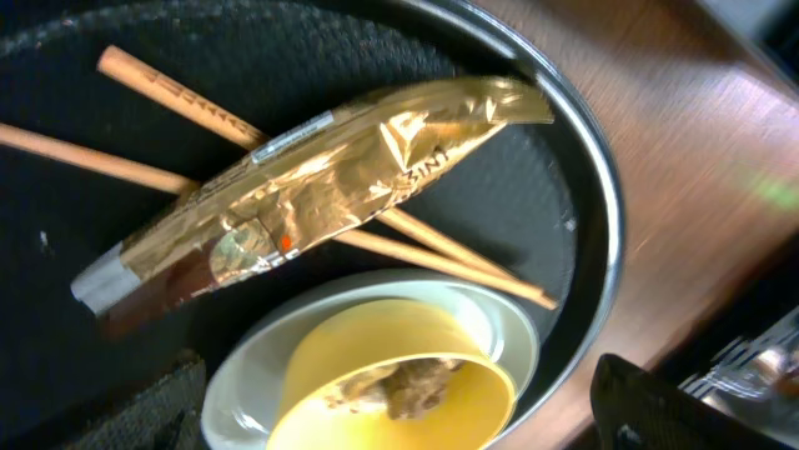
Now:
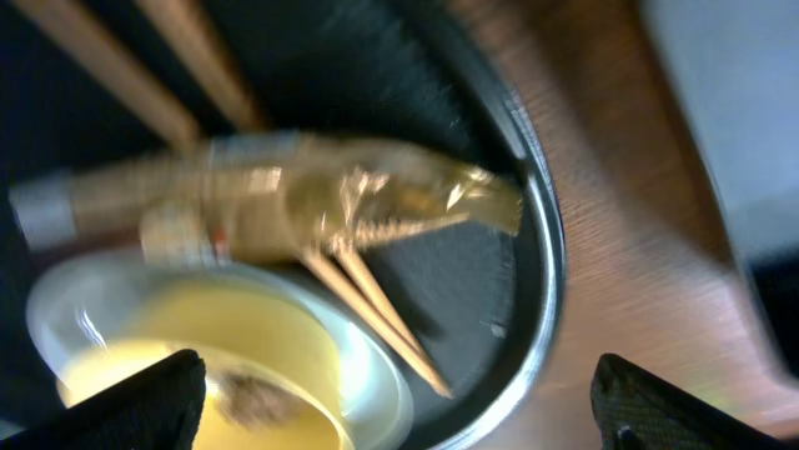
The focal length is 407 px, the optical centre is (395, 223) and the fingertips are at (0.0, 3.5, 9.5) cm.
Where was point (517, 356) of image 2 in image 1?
[597, 237]
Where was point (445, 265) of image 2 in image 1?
[503, 194]
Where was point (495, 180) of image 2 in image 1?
[514, 82]
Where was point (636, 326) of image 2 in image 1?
[677, 157]
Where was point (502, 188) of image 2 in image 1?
[522, 86]
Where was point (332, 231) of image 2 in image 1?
[389, 193]
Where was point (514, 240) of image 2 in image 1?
[548, 135]
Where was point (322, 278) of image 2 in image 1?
[392, 253]
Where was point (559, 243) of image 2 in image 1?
[589, 117]
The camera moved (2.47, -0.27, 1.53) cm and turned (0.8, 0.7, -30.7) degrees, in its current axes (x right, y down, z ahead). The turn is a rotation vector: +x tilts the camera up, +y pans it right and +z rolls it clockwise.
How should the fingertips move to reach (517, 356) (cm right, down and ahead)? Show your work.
Same point in image 1: (597, 237)
Lens distortion: small
With the camera's turn undone = (597, 237) rotated by (-0.8, -0.7, 30.7) degrees = (555, 342)
Parallax in x = 555 - 517 = 38 px
Pixels from centre = 555 - 395 = 160 px
Depth = (focal length × move right - pixels from centre × move ahead) / parallax = (407 × 2.47 - 160 × 1.53) / 38 = (1005.29 - 244.8) / 38 = 760.49 / 38 = 20.0 cm
Right of the camera = (x - centre x) × depth / focal length = (517 - 395) × 20.0 / 407 = 6.0 cm
Down from the camera = (y - centre y) × depth / focal length = (356 - 223) × 20.0 / 407 = 6.5 cm
From the fingertips = (right, down, depth) - fingertips = (6.0, 6.5, 20.0) - (0.0, 3.5, 9.5) = (6.0, 3.0, 10.5) cm
Between the fingers? no
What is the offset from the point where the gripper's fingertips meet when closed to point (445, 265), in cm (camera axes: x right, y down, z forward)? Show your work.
Same point in image 1: (503, 194)
Lens distortion: small
With the camera's turn undone = (503, 194) rotated by (-0.8, -0.7, 30.7) degrees = (496, 257)
Parallax in x = 496 - 445 = 51 px
Pixels from centre = 496 - 395 = 101 px
Depth = (focal length × move right - pixels from centre × move ahead) / parallax = (407 × 2.47 - 101 × 1.53) / 51 = (1005.29 - 154.53) / 51 = 850.76 / 51 = 16.7 cm
Right of the camera = (x - centre x) × depth / focal length = (445 - 395) × 16.7 / 407 = 2.1 cm
Down from the camera = (y - centre y) × depth / focal length = (265 - 223) × 16.7 / 407 = 1.7 cm
From the fingertips = (right, down, depth) - fingertips = (2.1, 1.7, 16.7) - (0.0, 3.5, 9.5) = (2.1, -1.8, 7.2) cm
Between the fingers? no
